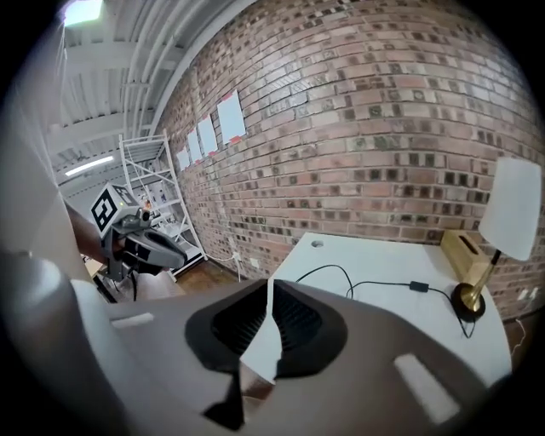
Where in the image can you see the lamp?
(511, 209)

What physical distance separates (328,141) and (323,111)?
12.9 cm

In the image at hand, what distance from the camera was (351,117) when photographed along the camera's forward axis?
0.374 m

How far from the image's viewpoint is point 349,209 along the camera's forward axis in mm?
516

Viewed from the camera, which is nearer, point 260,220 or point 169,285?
point 260,220

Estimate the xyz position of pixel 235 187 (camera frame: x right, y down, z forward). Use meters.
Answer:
(-0.250, -0.200, 0.881)

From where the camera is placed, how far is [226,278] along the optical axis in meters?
1.446

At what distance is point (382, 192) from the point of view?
1.348 feet

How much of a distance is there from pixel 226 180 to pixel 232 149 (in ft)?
0.778

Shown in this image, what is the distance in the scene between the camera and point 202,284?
139.3 centimetres

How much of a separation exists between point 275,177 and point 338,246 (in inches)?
18.19

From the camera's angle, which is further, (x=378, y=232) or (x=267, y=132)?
(x=267, y=132)

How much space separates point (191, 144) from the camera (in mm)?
1016

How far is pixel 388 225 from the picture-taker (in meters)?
0.433

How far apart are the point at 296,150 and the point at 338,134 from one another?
0.639ft

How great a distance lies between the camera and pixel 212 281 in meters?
1.433

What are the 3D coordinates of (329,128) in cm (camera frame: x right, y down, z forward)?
(23.8, -35.8, 43.7)

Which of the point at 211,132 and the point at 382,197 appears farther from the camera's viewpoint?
the point at 211,132
